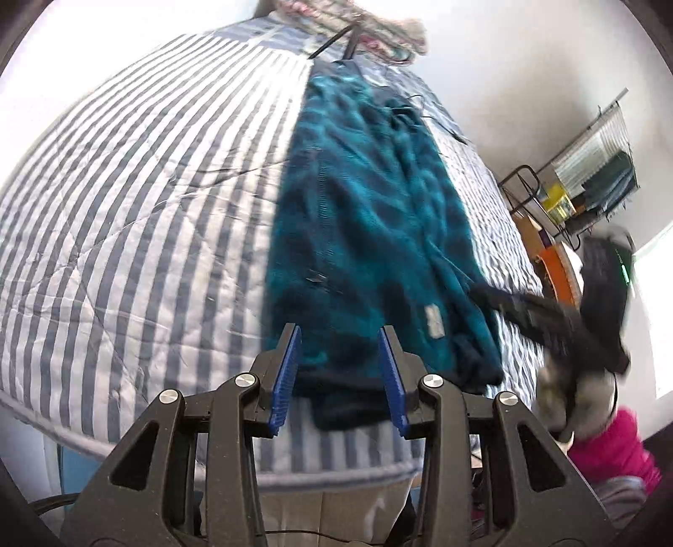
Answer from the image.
How far back from the lens is the bed near (x=126, y=211)?
A: 85 cm
B: 18 cm
C: 187 cm
D: 39 cm
Answer:
B
How far back from the lens is the teal fleece garment near (x=370, y=219)?
A: 26 cm
B: 12 cm
Answer:
A
How far back from the lens is the spot at pixel (x=390, y=317)?
A: 44 cm
B: 166 cm
C: 85 cm
D: 22 cm
Answer:
D
